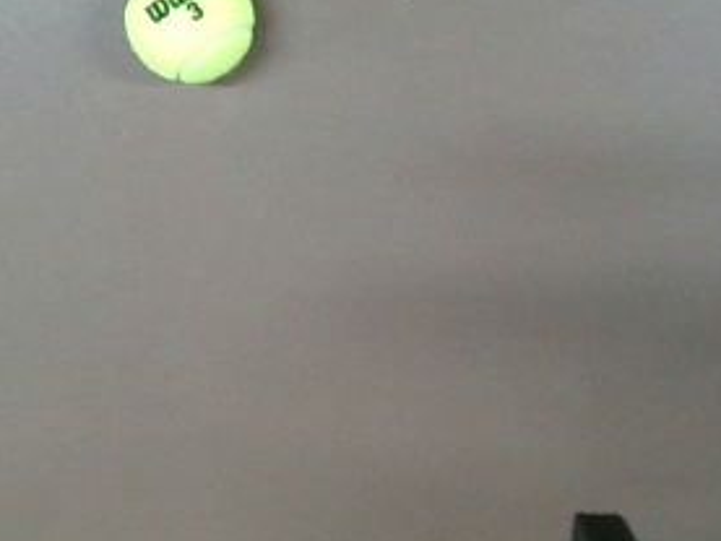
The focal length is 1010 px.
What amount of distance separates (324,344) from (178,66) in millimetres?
193

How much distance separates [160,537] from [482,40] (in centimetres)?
36.5

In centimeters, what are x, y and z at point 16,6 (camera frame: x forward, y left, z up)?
(56.6, 19.8, 15.2)

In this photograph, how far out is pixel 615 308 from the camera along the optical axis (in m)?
0.622

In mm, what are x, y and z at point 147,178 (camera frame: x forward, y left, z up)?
(592, 126, 55)

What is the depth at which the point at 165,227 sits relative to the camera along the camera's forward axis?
1.966 feet

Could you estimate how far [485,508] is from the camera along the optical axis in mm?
649

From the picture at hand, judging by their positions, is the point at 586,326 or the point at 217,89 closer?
the point at 217,89

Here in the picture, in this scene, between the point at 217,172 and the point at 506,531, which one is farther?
the point at 506,531

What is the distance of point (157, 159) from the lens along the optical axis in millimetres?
590

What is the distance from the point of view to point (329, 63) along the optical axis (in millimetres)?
581

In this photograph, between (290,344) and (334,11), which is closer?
(334,11)

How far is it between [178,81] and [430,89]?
0.483 feet

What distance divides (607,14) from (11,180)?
14.32 inches

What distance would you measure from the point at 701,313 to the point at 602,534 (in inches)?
20.08

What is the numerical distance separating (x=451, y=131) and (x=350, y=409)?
0.182 metres

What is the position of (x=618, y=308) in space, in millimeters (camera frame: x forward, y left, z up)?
(623, -157, -22)

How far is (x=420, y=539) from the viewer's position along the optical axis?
0.652m

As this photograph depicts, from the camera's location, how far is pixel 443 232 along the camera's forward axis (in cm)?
60.7

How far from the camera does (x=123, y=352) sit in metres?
0.616

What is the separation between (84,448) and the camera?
62.9cm
